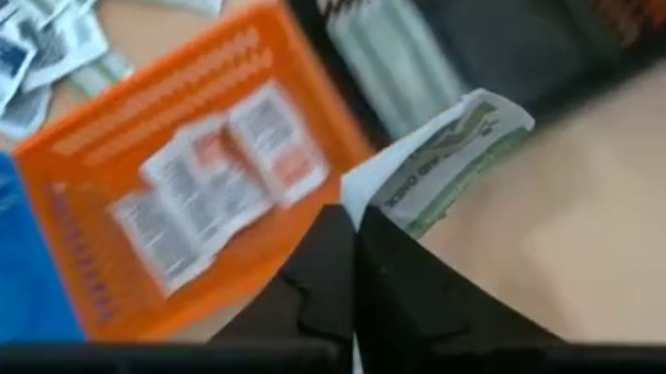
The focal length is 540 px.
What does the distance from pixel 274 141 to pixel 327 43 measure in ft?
0.19

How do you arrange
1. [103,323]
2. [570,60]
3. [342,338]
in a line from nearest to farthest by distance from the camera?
[342,338], [103,323], [570,60]

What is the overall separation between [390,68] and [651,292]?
166 millimetres

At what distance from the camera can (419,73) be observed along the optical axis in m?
0.27

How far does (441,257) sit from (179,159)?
5.80 inches

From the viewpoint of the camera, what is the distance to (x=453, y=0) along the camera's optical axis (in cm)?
28.5

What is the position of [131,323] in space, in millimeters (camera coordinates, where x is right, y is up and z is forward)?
(-100, -67, 264)

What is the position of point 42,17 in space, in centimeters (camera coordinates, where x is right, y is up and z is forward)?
(-17.4, 10.2, 30.4)

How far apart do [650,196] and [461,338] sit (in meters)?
0.26

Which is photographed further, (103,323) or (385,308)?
(103,323)

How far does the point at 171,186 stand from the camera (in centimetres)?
28.9

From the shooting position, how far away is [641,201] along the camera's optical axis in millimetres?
274

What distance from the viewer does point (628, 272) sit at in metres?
0.27

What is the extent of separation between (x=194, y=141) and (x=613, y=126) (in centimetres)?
21.6

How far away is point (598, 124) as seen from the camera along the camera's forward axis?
279mm

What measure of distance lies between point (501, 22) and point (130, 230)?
8.98 inches

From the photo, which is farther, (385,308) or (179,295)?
(179,295)

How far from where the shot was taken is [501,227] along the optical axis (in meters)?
0.28

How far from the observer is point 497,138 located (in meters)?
0.11

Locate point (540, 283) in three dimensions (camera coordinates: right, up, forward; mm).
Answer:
(102, -47, 275)

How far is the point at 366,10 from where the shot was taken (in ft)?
0.90

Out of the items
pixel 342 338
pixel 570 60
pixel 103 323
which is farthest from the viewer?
pixel 570 60

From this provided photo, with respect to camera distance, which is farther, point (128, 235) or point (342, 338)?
point (128, 235)
